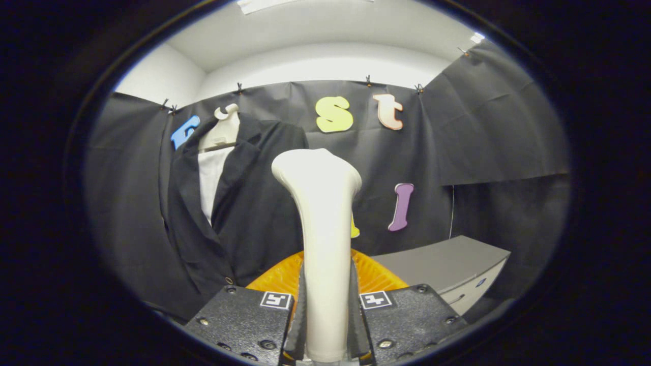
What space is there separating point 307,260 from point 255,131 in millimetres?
332

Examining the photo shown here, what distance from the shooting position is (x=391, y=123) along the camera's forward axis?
79.3 centimetres

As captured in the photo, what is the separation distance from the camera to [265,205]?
0.981 ft

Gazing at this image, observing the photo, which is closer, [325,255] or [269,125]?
[325,255]

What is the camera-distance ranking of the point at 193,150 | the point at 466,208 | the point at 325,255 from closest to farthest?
the point at 325,255 → the point at 193,150 → the point at 466,208

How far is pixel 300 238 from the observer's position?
0.299 metres

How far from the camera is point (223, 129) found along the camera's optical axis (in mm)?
334

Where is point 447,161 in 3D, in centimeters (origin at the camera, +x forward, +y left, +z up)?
(73.0, -65.6, 15.3)

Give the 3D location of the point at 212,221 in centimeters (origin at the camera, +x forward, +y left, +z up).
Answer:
(27.9, 25.6, -9.0)

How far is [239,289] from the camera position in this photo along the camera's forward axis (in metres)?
0.061

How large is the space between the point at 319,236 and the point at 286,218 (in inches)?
8.15

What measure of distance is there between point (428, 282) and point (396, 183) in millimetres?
611

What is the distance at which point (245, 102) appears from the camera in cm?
74.4

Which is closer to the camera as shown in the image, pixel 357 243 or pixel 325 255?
pixel 325 255

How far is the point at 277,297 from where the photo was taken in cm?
6.1

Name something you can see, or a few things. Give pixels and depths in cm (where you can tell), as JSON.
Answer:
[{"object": "pale hanger", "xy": [222, 133]}, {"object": "white garment steamer", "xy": [320, 213]}, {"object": "grey cabinet", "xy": [447, 269], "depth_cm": 31.0}, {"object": "black jacket", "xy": [239, 213], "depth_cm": 28.8}]

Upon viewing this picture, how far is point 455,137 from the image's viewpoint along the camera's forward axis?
2.076 ft

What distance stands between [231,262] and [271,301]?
301 millimetres
